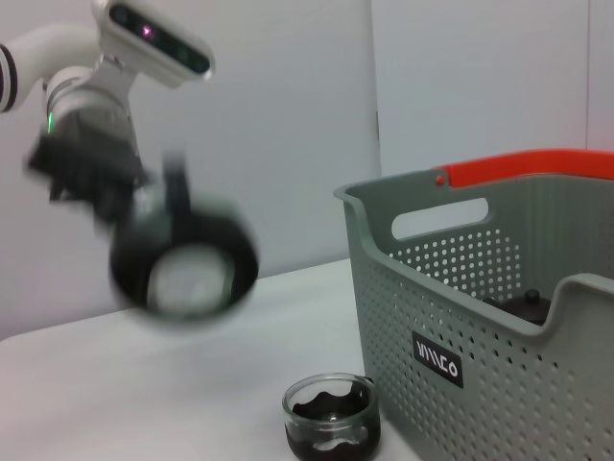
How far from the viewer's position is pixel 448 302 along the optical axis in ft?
1.156

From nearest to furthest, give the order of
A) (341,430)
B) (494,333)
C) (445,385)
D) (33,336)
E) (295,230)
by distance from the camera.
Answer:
(494,333), (445,385), (341,430), (33,336), (295,230)

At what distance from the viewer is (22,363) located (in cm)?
71.5

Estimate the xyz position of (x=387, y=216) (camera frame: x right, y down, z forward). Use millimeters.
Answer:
(71, -15, 552)

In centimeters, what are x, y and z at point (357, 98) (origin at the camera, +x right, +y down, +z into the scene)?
(7.0, -20.9, 91.2)

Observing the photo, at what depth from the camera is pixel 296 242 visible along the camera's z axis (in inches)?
36.93

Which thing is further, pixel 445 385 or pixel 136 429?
pixel 136 429

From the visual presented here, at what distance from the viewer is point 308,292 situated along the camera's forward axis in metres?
0.833

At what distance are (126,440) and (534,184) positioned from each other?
461 mm

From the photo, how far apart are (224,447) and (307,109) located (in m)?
0.537

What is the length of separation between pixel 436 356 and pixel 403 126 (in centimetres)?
53.4

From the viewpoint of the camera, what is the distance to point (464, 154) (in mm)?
753

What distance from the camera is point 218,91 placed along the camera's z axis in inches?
32.89

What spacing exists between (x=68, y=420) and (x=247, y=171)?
1.422ft

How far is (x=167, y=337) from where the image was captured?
2.428 ft

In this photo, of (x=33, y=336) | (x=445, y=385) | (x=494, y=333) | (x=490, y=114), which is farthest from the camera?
(x=33, y=336)

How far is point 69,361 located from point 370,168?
52.7 centimetres

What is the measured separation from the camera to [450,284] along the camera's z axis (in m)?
0.593

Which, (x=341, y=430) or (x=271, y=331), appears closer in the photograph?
(x=341, y=430)

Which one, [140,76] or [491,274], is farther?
[140,76]

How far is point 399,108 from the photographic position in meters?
0.863

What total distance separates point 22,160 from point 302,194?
1.300 feet

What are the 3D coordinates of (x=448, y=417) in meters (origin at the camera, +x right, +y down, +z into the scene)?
(0.091, 0.124, 0.392)
